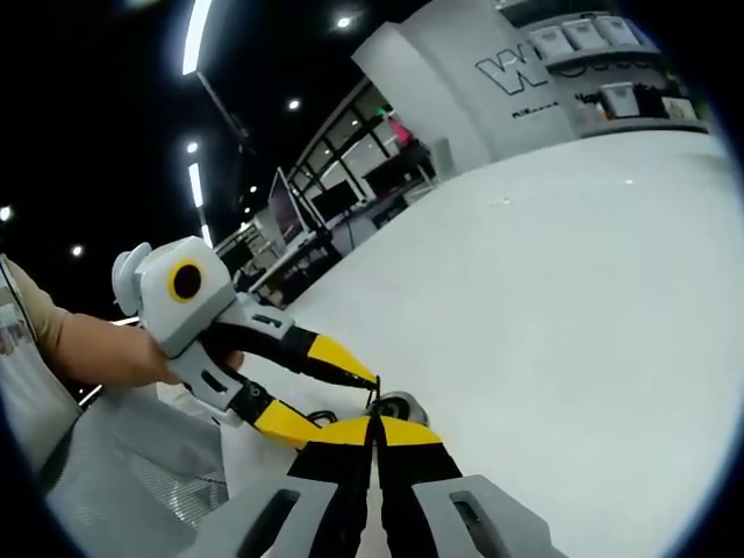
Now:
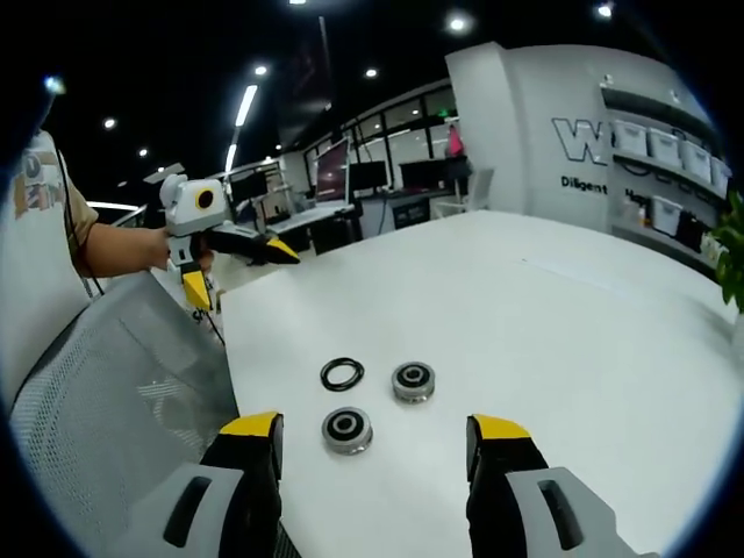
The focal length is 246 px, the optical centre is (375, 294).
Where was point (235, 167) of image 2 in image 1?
[217, 245]
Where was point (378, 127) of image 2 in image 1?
[328, 152]
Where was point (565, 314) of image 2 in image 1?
[579, 231]
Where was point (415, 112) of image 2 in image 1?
[354, 122]
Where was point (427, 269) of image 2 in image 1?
[403, 259]
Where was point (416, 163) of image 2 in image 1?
[377, 168]
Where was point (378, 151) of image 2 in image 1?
[338, 174]
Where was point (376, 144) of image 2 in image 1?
[334, 169]
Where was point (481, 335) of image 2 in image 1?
[482, 307]
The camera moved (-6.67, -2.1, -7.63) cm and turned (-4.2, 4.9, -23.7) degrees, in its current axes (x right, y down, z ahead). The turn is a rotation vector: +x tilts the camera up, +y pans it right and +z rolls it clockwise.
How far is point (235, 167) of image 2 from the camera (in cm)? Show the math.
In image 1: (217, 245)
Lens distortion: too large to triangulate
Estimated depth ≈ 428.2 cm
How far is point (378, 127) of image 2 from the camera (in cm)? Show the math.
In image 1: (328, 152)
Lens distortion: too large to triangulate
Estimated depth ≈ 378.2 cm
